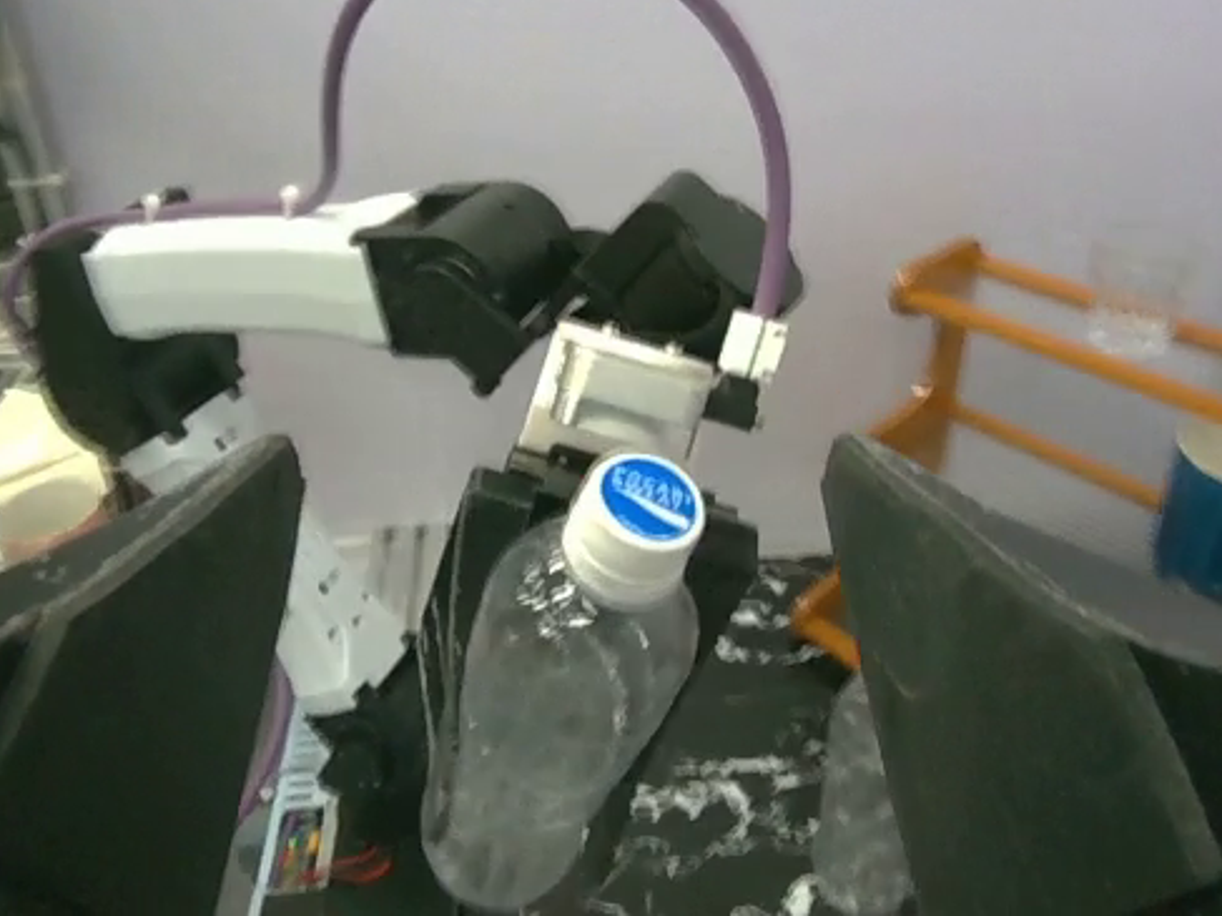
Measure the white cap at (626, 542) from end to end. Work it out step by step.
True span ≈ 3.6 cm
Edge pixels: (602, 600), (661, 459)
Span in pixels = √((661 - 602)² + (600 - 459)²) = 153 px
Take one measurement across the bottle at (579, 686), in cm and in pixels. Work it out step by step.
True span ≈ 5.4 cm
Edge pixels: (467, 648), (663, 716)
Span in pixels = √((663 - 467)² + (716 - 648)²) = 207 px
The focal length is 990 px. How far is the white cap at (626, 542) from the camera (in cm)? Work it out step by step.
Distance = focal length · true span / span in pixels = 990 · 3.6 / 153 = 23.3 cm
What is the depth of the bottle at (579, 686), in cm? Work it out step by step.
Distance = focal length · true span / span in pixels = 990 · 5.4 / 207 = 25.8 cm
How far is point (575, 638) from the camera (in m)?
0.241
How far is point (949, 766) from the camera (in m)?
0.102
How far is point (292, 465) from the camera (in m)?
0.145
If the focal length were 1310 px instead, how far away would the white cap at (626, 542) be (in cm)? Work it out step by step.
Distance = focal length · true span / span in pixels = 1310 · 3.6 / 153 = 30.8 cm
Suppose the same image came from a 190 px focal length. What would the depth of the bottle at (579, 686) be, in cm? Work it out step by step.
Distance = focal length · true span / span in pixels = 190 · 5.4 / 207 = 5.0 cm
